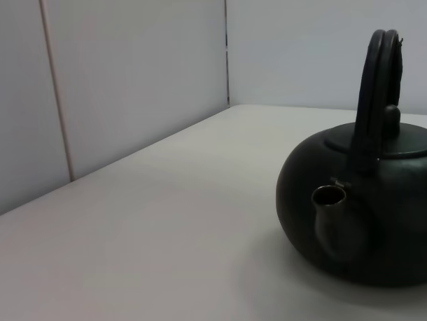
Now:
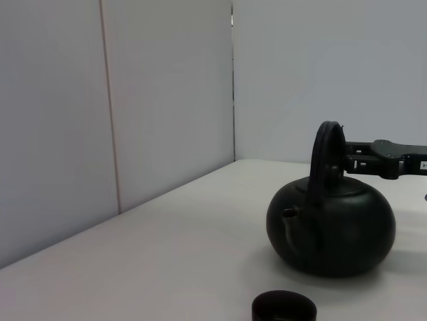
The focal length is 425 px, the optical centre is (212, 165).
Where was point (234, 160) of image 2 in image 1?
[228, 106]
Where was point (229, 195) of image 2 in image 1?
[220, 152]
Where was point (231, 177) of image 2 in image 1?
[223, 128]
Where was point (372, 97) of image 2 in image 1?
[405, 19]
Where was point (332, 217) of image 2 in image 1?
[395, 194]
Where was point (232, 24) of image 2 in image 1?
out of view
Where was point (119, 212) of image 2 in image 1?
[70, 179]
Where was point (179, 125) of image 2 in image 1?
[153, 59]
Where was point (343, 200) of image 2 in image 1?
[410, 164]
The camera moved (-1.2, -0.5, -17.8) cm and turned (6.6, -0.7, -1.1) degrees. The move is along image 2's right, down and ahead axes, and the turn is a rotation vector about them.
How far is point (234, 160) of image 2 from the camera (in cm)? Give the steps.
Match in image 1: (228, 106)
Lens distortion: small
With the camera's turn undone = (228, 106) rotated by (-6.6, 0.7, 1.1) degrees = (234, 156)
Parallax in y = 156 - 160 = -4 px, too small to triangulate
Depth by eye ≈ 100.4 cm
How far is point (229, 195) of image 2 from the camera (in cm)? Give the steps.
Match in image 1: (220, 152)
Lens distortion: small
With the camera's turn undone = (220, 152) rotated by (-6.6, 0.7, 1.1) degrees = (225, 201)
Parallax in y = 201 - 195 = 6 px, too small to triangulate
Depth by eye ≈ 72.8 cm
